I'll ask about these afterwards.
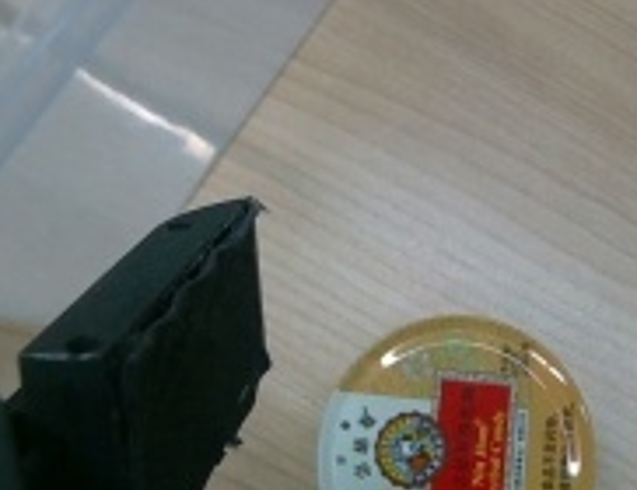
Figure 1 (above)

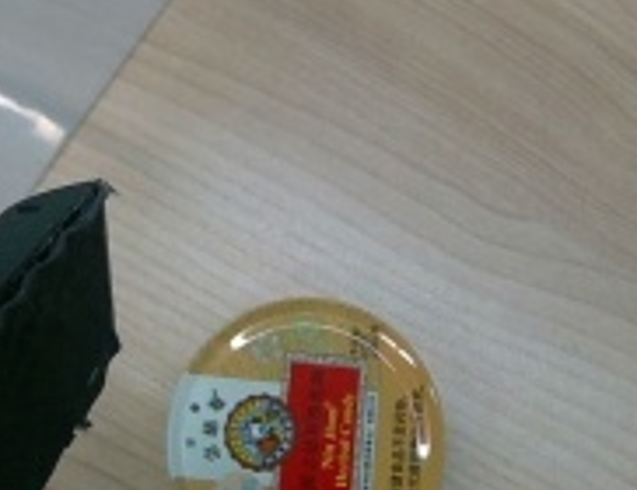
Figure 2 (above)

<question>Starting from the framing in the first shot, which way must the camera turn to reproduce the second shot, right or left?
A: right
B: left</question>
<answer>A: right</answer>
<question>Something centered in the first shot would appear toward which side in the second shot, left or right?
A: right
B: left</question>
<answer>B: left</answer>
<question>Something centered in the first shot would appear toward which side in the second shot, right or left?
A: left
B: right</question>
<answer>A: left</answer>
